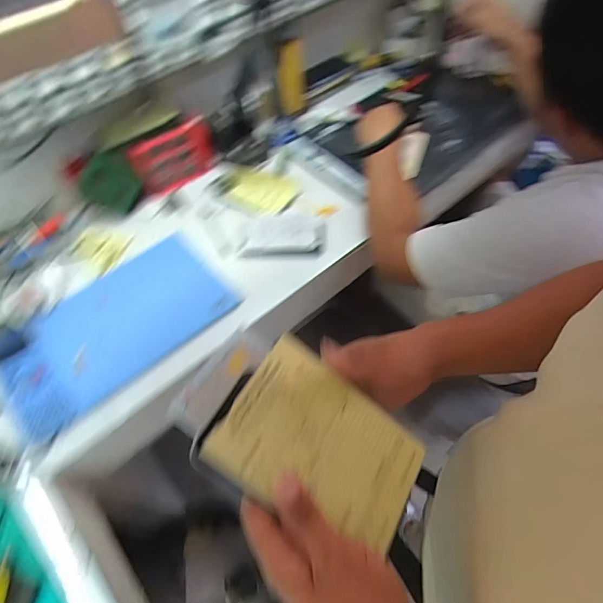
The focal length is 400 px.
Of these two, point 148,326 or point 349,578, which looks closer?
point 349,578

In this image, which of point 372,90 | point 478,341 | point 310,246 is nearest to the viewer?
point 478,341

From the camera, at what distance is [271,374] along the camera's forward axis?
30.2 centimetres

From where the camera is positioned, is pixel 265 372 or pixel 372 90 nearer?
pixel 265 372

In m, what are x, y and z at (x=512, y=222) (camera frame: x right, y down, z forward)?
(0.297, -0.111, 0.563)

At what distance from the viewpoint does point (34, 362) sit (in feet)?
2.030

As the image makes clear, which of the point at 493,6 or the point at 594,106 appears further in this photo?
the point at 493,6

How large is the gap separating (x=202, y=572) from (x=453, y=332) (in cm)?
81.0

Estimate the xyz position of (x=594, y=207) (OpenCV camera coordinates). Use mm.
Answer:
(388, -125, 531)

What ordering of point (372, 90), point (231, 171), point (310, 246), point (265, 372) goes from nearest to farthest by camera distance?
1. point (265, 372)
2. point (310, 246)
3. point (231, 171)
4. point (372, 90)

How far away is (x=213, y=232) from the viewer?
0.780 m

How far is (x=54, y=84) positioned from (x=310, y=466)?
605 millimetres

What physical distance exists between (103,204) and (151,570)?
0.744m

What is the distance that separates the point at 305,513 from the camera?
10.22 inches

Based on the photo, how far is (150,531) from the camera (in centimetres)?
84.5

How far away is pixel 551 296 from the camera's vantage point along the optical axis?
0.384 metres

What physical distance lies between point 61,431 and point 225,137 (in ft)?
2.070

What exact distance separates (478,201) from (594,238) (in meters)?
0.640

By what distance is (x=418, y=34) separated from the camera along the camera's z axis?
1.031 m

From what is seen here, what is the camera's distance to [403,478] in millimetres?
315

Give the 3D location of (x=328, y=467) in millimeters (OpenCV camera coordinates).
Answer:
(20, 124, 300)

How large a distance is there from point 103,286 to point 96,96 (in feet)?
0.973

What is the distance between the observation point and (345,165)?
858 millimetres
